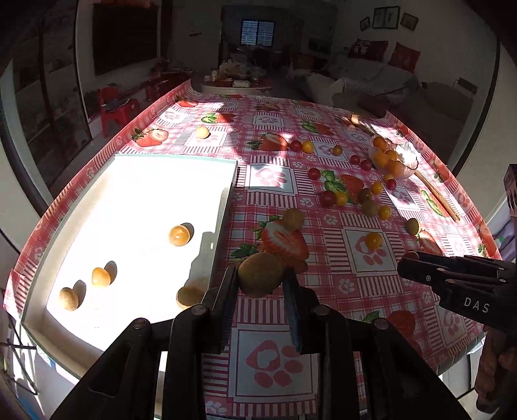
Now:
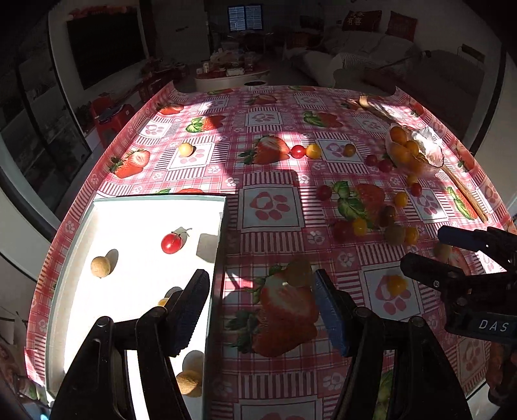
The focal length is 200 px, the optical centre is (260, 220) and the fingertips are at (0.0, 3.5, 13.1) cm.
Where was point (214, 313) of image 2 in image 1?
[220, 244]
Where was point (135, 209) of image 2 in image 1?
[157, 163]
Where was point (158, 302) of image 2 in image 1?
[171, 229]
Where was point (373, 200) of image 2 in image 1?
[353, 186]
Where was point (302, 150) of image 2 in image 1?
[299, 145]
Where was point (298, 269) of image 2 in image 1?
[293, 219]
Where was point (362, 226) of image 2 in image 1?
[343, 197]
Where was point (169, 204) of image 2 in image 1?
[189, 163]
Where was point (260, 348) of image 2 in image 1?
[259, 273]
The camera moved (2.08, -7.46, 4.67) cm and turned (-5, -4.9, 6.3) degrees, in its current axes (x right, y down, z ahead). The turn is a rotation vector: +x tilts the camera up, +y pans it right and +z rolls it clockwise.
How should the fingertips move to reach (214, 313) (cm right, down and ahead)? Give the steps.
In image 1: (220, 244)
Lens distortion: too large to triangulate
Depth ≈ 14.8 cm
Right of the camera ≈ -3.8 cm
Down from the camera ≈ 7.6 cm
From the fingertips = (right, down, depth) − fingertips = (-3.8, 7.6, 14.8) − (0.0, 3.5, 13.1) = (-3.8, 4.1, 1.7) cm
Would the fingertips close on that exact spot? no
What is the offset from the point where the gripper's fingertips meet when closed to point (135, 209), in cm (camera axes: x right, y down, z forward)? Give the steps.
In image 1: (157, 163)
Lens distortion: too large to triangulate
Depth ≈ 21.6 cm
Right of the camera ≈ -15.7 cm
Down from the camera ≈ -1.4 cm
From the fingertips = (right, down, depth) − fingertips = (-15.7, -1.4, 21.6) − (0.0, 3.5, 13.1) = (-15.7, -4.9, 8.5) cm
Would the fingertips close on that exact spot? no
